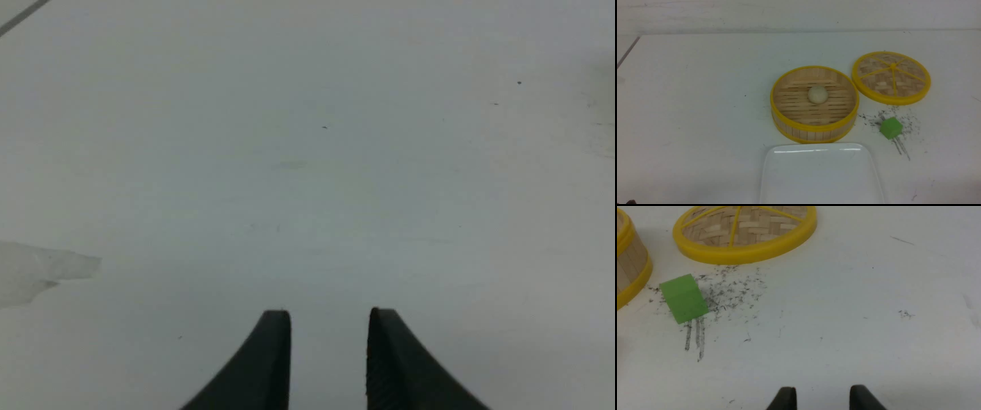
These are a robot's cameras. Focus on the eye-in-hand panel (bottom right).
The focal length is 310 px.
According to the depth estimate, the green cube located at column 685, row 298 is 31.5 centimeters from the camera.
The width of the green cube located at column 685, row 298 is 3.5 centimeters.
